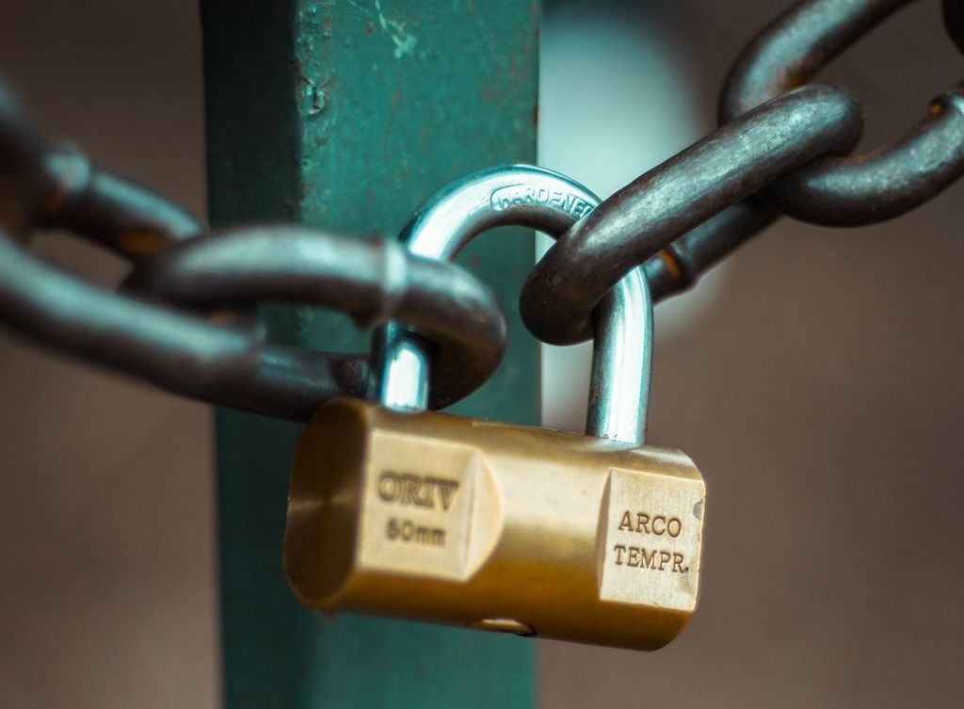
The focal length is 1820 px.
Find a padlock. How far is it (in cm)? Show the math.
Position in the image: (500, 478)
Edge pixels: (470, 178), (520, 633)
Span in pixels = sqrt((520 - 470)^2 + (633 - 178)^2) = 458 px
Real span ≈ 6.0 cm
Depth = focal length * real span / span in pixels = 1820 * 6.0 / 458 = 23.8 cm
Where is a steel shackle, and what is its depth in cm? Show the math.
Position in the image: (552, 219)
Edge pixels: (416, 211), (648, 389)
Span in pixels = sqrt((648 - 416)^2 + (389 - 211)^2) = 292 px
Real span ≈ 4.1 cm
Depth = focal length * real span / span in pixels = 1820 * 4.1 / 292 = 25.6 cm
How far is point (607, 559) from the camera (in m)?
0.245
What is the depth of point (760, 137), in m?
0.259
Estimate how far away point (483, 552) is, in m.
0.233
